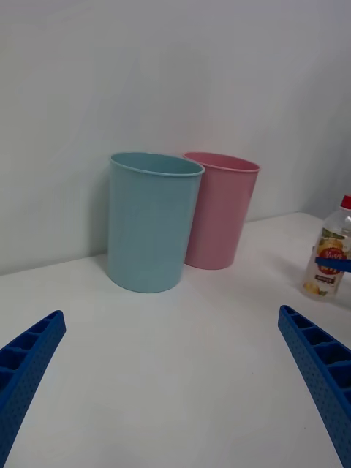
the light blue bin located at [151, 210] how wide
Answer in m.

Maybe 0.136 m.

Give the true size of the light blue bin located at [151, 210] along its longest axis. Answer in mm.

262 mm.

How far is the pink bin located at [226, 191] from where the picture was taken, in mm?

536 mm.

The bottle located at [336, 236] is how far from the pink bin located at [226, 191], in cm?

21.5 cm

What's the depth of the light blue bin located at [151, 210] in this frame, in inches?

Around 17.1 in.

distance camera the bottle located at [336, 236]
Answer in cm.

52.0 cm or so.

